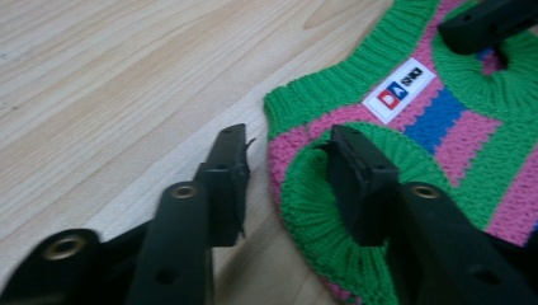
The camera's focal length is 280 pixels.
What is the position of the white label expressed in the camera frame? Axes: x right, y down, z forward. Answer in inches.
(2.2, -1.0, 4.8)
position of the green ribbing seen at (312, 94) wrt camera, x right, y down, z forward, units inches?
(0.7, -1.0, 4.7)
